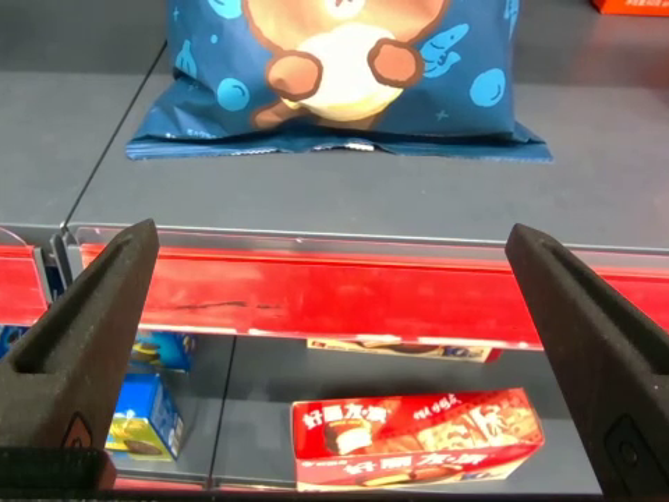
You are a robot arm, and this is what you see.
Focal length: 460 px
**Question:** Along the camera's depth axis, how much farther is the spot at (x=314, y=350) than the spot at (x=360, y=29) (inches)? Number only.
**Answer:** 15.1

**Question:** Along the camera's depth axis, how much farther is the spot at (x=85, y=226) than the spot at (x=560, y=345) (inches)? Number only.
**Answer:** 3.7

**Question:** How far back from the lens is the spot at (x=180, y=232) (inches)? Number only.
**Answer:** 7.7

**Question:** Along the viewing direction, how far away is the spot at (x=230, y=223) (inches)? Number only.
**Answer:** 7.9

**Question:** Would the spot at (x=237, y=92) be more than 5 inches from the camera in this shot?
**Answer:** yes

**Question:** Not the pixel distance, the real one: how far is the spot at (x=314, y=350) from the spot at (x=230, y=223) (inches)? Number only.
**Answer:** 15.7

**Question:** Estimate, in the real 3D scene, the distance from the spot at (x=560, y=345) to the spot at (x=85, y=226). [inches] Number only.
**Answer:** 7.4

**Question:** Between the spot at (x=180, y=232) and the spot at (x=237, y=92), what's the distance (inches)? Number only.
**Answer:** 2.7

